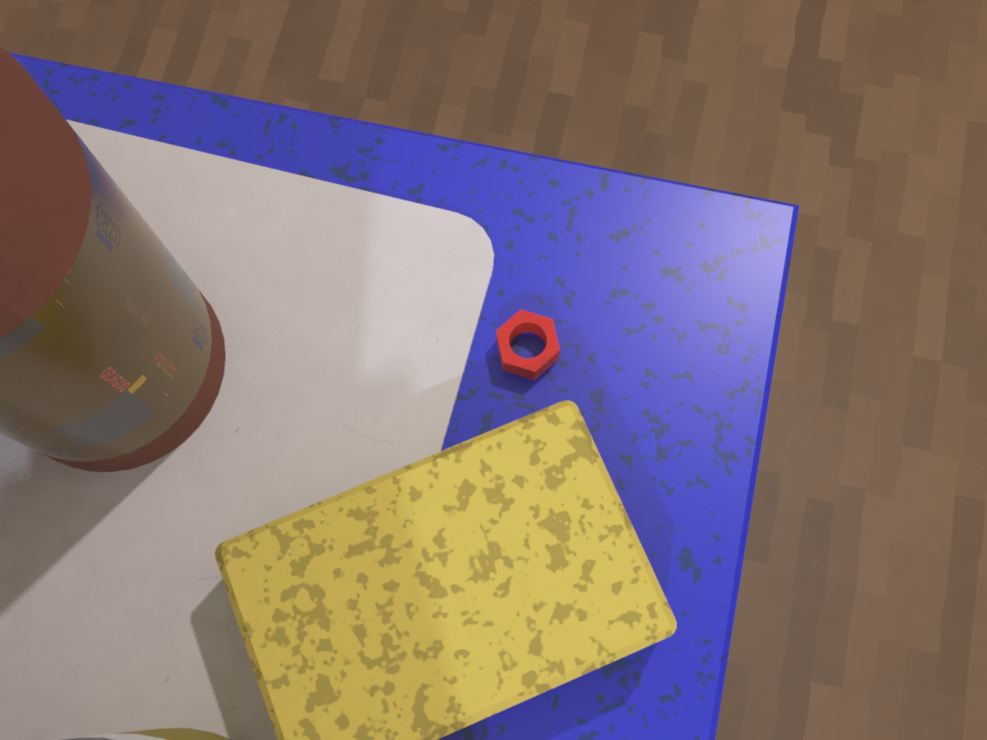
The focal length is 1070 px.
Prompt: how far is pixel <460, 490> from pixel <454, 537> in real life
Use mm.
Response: around 11 millimetres

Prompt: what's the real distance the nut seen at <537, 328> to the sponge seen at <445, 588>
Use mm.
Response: around 80 millimetres

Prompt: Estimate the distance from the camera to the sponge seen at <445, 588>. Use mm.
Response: around 257 millimetres

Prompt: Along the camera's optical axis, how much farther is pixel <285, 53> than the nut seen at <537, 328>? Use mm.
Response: around 874 millimetres

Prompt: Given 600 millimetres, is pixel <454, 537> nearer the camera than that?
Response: yes

